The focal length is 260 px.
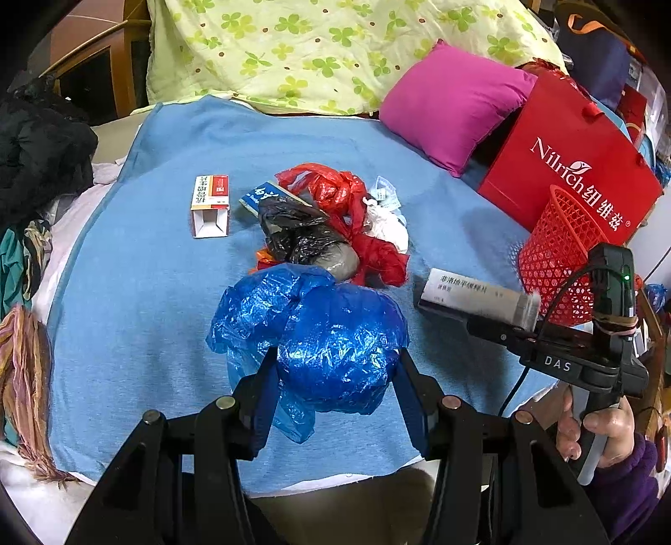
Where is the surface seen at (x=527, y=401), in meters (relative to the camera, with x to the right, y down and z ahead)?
(0.245, 0.145, 0.235)

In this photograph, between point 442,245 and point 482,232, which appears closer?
point 442,245

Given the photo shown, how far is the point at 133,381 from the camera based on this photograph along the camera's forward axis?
0.18m

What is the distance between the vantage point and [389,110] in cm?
59.7

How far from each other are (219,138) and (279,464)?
0.62 m

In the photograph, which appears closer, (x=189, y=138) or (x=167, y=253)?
(x=167, y=253)

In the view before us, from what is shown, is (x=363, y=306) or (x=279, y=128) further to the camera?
(x=279, y=128)

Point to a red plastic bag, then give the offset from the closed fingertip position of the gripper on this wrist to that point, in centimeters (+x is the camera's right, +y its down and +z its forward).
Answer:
(357, 210), offset (2.4, -12.0, 14.6)

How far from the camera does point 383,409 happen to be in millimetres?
205

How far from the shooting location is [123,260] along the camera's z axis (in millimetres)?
259

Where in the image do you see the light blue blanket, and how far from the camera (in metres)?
(147, 294), 0.239 metres

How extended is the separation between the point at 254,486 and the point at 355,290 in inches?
7.48

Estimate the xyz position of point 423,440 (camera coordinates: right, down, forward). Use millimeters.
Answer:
(28, 48, 67)

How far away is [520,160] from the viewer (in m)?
0.36

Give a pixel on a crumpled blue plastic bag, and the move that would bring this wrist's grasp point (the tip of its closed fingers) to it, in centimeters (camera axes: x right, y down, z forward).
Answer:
(319, 336), offset (-0.6, -1.5, -2.5)

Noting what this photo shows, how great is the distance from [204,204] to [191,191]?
13.0cm

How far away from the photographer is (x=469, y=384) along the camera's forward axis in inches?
8.96

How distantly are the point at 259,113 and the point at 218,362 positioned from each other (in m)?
0.67

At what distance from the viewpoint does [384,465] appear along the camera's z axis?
0.18 metres

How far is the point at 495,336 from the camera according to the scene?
7.22 inches

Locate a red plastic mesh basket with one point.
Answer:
[562,256]

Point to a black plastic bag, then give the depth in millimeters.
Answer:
[294, 231], 219 millimeters
